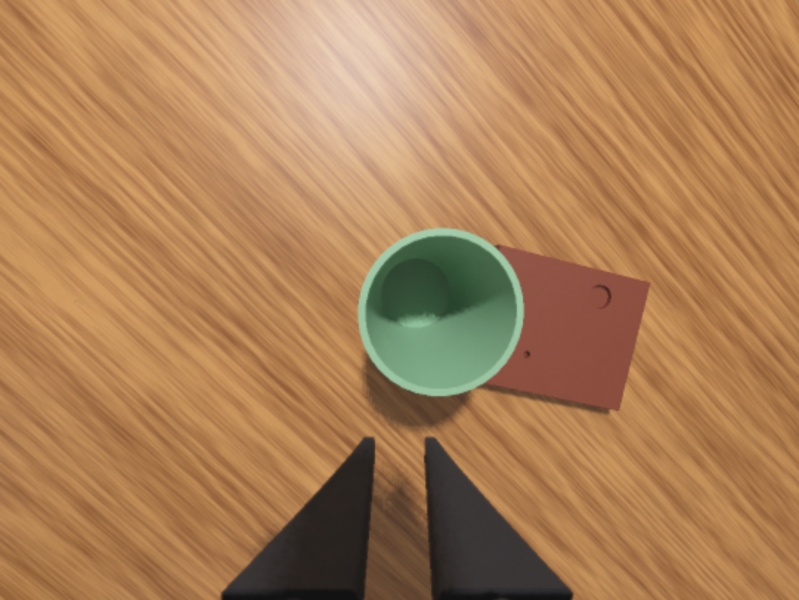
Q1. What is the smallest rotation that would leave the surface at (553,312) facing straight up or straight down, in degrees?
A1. ~0 deg

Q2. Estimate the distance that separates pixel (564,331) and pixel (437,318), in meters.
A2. ~0.081 m

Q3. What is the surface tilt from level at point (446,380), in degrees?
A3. ~82 deg

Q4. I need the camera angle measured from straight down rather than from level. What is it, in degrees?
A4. ~9 deg

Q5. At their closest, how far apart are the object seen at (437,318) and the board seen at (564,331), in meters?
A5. ~0.016 m

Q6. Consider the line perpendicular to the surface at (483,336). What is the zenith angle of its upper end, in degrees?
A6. ~83 deg

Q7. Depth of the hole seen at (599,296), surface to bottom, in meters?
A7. ~0.003 m

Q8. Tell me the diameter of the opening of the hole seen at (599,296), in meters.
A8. ~0.016 m

